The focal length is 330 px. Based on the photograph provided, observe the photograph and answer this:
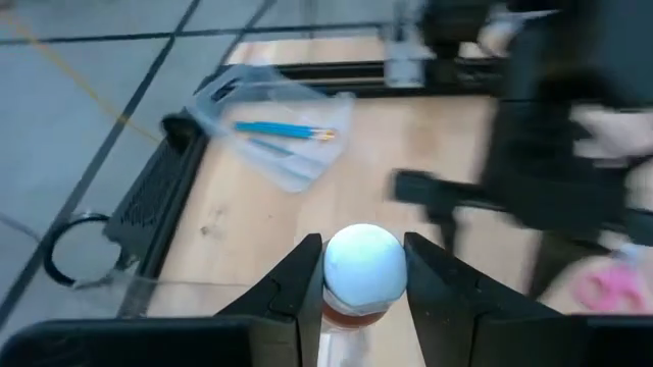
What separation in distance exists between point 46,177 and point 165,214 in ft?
5.690

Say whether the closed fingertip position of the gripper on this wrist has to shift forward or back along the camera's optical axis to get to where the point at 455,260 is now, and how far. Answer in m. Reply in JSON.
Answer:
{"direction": "back", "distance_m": 0.027}

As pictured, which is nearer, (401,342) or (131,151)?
(401,342)

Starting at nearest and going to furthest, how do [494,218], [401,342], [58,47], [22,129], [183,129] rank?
[401,342]
[494,218]
[183,129]
[22,129]
[58,47]

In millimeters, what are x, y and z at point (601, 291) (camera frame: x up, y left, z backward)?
(-107, -278, -334)

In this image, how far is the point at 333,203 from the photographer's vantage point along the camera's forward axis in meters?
0.428

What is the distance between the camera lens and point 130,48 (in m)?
2.261

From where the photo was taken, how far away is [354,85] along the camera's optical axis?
531 mm

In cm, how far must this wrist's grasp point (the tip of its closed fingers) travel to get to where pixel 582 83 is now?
14.5

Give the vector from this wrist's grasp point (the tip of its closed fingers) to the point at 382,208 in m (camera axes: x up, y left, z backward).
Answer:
(-0.008, -0.056, -0.307)

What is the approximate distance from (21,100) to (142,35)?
856 millimetres

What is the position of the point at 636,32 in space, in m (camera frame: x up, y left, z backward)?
(0.065, -0.130, -0.138)

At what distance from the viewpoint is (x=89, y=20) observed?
8.395 feet

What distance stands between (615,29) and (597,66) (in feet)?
0.050

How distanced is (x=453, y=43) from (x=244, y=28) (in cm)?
214.4

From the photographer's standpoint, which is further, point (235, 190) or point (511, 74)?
point (235, 190)

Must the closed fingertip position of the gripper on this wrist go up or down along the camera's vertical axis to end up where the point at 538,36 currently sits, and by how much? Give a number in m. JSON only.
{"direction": "up", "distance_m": 0.105}

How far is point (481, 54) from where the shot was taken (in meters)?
0.532

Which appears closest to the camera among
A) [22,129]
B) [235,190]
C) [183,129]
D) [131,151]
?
[235,190]

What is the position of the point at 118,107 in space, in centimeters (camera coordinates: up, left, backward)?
(46.2, 122.8, -191.2)

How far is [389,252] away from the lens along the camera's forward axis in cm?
10.1

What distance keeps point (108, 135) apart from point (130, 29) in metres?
1.122

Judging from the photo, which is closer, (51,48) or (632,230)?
(632,230)

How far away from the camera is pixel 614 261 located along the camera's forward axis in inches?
13.73

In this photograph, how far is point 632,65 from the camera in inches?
5.60

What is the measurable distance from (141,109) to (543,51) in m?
2.107

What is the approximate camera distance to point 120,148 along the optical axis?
1.716 meters
